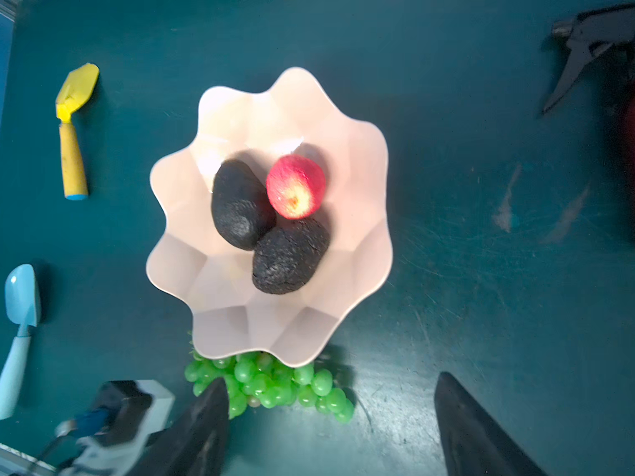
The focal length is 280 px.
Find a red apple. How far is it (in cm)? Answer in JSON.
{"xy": [297, 181], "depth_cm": 24.8}
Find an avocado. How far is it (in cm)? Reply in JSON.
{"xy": [244, 214], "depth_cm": 26.4}
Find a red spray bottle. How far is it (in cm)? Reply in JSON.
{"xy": [622, 23], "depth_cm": 21.6}
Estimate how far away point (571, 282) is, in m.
0.231
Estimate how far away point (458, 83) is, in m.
0.272
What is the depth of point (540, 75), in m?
0.251
